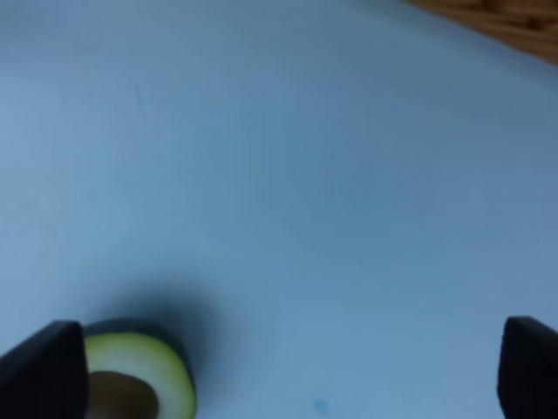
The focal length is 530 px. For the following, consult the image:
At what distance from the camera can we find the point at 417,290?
246mm

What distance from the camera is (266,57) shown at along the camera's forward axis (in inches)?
9.25

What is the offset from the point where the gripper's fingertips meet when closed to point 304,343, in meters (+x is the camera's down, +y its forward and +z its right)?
(0.032, 0.128, 0.009)

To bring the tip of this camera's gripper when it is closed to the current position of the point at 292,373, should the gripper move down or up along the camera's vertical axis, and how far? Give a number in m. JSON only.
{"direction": "down", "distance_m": 0.046}

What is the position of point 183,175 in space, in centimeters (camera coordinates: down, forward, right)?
(-1.6, 24.0, -4.4)

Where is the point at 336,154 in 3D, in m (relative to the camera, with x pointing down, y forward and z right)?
(-0.026, 0.240, 0.025)

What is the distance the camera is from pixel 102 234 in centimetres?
24.2

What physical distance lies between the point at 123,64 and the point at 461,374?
209 millimetres

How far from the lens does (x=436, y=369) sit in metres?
0.250

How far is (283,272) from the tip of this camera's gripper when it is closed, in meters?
0.125

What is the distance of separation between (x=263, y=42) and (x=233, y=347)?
13.9 centimetres

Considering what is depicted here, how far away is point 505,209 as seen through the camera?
24.3cm

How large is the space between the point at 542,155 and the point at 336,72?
10.0 centimetres

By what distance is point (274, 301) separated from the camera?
24.6cm

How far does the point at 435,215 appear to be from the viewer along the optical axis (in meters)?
0.243

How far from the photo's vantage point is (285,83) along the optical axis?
9.30 inches

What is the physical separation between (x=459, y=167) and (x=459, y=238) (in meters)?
0.033

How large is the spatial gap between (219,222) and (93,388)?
0.278ft

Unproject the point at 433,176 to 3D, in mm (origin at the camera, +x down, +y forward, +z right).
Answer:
(-16, 241, 69)

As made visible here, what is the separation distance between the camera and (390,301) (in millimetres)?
247

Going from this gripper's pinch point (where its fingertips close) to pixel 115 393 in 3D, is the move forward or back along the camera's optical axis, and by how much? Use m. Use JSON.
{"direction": "forward", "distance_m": 0.086}

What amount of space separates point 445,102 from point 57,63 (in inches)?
6.77
